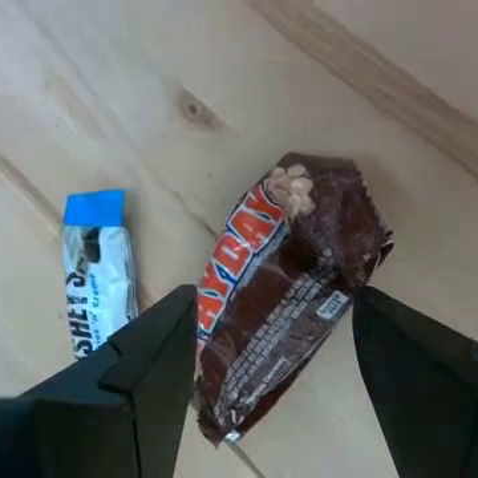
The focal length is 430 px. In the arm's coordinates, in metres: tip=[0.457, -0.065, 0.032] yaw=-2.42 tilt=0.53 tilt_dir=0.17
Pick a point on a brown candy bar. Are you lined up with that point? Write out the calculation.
Brown candy bar: at (287, 299)
Where the gripper would land: (300, 300)
Gap right in the image: about -0.004 m
Gap up in the image: about 0.000 m
Image right, in the arm's axes = (cos(yaw), sin(yaw)) = (cos(-2.42), sin(-2.42)) = (-0.751, -0.661)
Image up, in the arm's axes = (-sin(yaw), cos(yaw)) = (0.661, -0.751)
Move = gap right * image right + gap up * image up = -0.004 * (-0.751, -0.661) + 0.000 * (0.661, -0.751) = (0.003, 0.003) m
Goal = tip + move = (0.457, -0.065) + (0.003, 0.003) = (0.460, -0.062) m
Distance to move = sqrt(0.003^2 + 0.003^2) = 0.004 m
Lined up (within 0.02 m)? 0.004 < 0.02, so yes
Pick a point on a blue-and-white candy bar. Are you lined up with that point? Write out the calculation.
Blue-and-white candy bar: at (94, 271)
Where the gripper would land: (300, 300)
Gap right in the image: about -0.079 m
Gap up in the image: about 0.001 m
Image right, in the arm's axes = (cos(yaw), sin(yaw)) = (cos(-2.42), sin(-2.42)) = (-0.751, -0.661)
Image up, in the arm's axes = (-sin(yaw), cos(yaw)) = (0.661, -0.751)
Move = gap right * image right + gap up * image up = -0.079 * (-0.751, -0.661) + 0.001 * (0.661, -0.751) = (0.060, 0.051) m
Goal = tip + move = (0.457, -0.065) + (0.060, 0.051) = (0.517, -0.014) m
Distance to move = sqrt(0.060^2 + 0.051^2) = 0.079 m
Lined up (within 0.02 m)? 0.079 >= 0.02, so no
